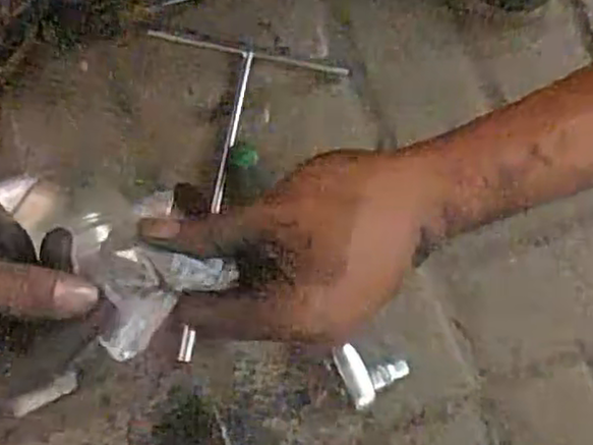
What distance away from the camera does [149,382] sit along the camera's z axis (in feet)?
1.99

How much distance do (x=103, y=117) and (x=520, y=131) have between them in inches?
16.50

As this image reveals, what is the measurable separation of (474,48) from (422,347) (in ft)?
0.91

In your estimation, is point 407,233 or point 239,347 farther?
point 239,347

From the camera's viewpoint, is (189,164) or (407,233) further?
(189,164)

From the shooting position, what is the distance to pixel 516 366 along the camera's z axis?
647 mm

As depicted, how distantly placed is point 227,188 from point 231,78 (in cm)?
10.4

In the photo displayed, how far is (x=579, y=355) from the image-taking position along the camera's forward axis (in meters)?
0.65

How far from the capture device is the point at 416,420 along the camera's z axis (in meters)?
0.63

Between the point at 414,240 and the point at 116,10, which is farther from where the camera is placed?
the point at 116,10

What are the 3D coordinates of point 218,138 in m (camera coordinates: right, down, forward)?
(-0.072, -0.077, 0.656)

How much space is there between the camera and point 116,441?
59.8 cm

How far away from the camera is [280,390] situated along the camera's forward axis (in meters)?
0.63

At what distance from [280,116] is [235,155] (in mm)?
56

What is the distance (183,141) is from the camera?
65.0 cm

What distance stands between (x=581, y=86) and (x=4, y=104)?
48.6cm

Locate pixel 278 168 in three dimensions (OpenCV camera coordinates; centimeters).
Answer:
(-1.7, -5.0, 65.7)

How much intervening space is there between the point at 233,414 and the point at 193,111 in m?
0.27

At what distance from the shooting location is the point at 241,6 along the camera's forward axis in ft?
2.16

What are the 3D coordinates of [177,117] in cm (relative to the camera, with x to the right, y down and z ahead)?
(-10.9, -9.6, 65.0)

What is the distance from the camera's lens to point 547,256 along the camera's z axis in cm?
65.3
